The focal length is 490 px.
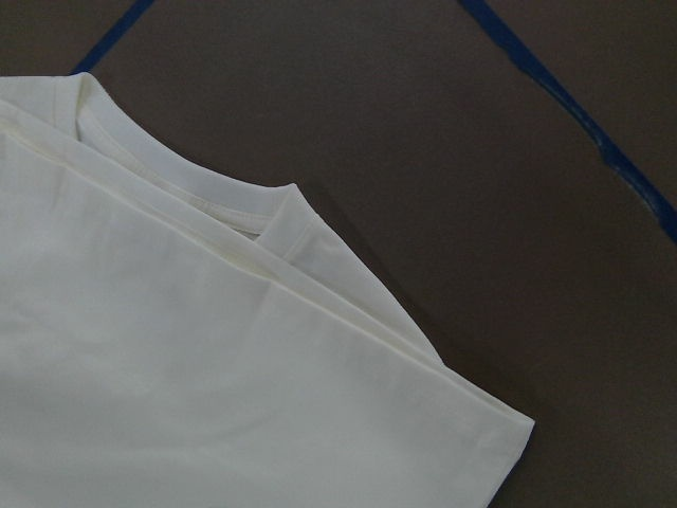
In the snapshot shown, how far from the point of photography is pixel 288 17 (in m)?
0.286

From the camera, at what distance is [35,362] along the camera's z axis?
0.322m

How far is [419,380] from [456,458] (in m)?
0.046

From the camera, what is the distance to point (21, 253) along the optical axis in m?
0.324

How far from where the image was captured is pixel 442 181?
0.863ft

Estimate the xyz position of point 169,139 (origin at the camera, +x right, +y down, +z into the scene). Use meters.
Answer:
(-0.106, -0.071, 0.305)

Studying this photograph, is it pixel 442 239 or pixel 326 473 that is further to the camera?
pixel 326 473

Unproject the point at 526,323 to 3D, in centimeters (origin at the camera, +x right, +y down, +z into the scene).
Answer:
(9.6, 3.7, 25.2)

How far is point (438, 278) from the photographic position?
26.3cm

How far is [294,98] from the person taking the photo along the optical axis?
0.934 ft

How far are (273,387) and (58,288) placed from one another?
6.14 inches

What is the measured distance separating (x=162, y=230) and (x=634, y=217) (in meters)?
0.259

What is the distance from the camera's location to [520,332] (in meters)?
0.253

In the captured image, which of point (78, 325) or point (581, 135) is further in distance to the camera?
point (78, 325)

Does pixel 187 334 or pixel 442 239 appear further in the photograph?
pixel 187 334

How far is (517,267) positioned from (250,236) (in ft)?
0.492

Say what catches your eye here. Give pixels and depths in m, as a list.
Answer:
- ribbed collar [227, 206]: 0.293 m

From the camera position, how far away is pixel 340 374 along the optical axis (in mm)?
278
